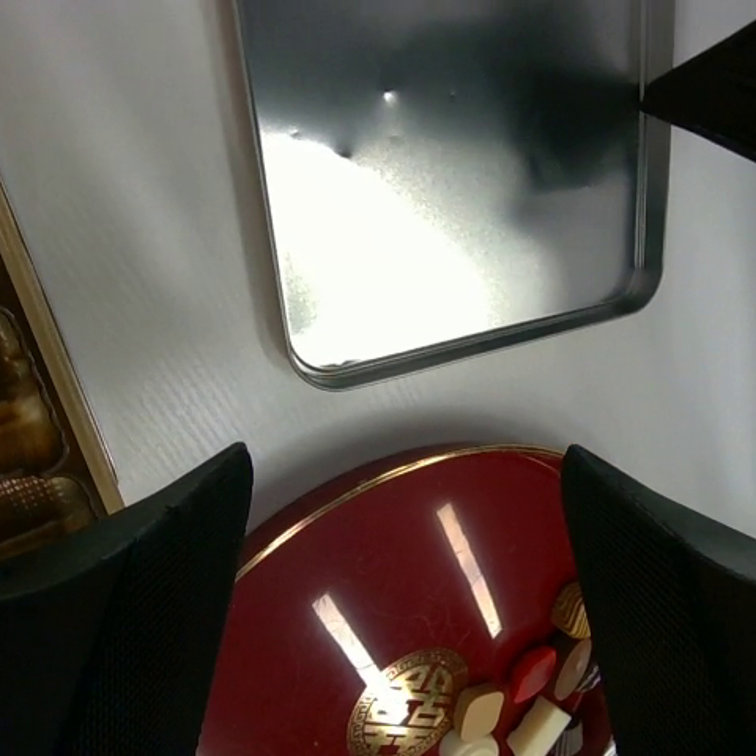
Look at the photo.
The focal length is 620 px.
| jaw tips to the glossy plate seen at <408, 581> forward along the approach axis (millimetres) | 30 |
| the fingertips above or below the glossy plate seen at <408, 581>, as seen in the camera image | above |
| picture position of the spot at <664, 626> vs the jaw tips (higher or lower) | lower |
